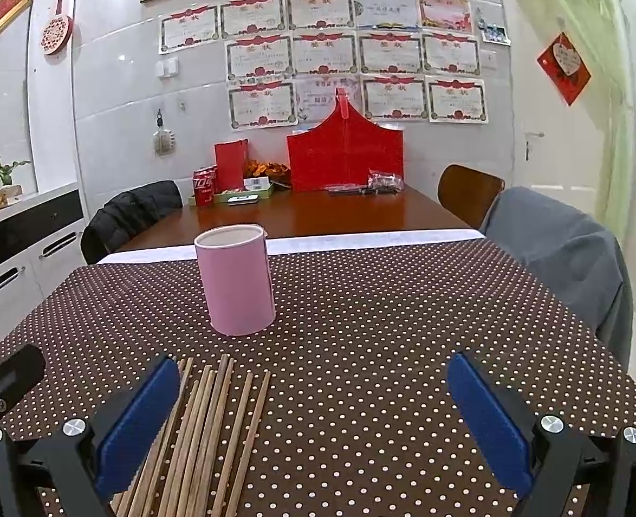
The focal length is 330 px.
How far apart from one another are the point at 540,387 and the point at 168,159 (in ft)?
4.89

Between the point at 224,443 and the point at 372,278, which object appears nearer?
the point at 224,443

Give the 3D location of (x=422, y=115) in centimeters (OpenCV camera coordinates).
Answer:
(43.9, -59.9, 126.0)

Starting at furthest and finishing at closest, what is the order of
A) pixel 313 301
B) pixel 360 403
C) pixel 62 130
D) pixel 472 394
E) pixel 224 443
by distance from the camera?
pixel 62 130
pixel 313 301
pixel 360 403
pixel 224 443
pixel 472 394

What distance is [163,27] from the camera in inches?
43.04

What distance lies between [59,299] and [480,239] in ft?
2.62

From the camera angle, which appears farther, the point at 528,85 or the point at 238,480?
the point at 528,85

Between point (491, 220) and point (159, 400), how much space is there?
846mm

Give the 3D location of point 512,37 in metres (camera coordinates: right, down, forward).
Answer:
(0.906, -1.025, 1.099)

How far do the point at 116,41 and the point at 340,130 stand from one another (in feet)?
3.80

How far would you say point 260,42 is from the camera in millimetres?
1147

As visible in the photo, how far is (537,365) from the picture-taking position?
0.27 meters

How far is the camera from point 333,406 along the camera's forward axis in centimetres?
26.2

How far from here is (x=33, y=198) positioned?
1.01 m

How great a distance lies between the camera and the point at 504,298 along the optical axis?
1.270 feet

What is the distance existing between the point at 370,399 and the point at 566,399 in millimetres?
183

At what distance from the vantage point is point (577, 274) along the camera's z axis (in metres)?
0.42

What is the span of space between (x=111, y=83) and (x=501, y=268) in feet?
5.42

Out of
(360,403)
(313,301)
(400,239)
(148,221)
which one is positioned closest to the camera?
(360,403)

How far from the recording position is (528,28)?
1.14 meters

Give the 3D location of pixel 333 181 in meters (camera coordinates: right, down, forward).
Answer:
(0.055, -0.276, 1.175)

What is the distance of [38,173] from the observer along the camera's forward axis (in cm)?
127.2

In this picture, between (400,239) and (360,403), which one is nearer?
(360,403)
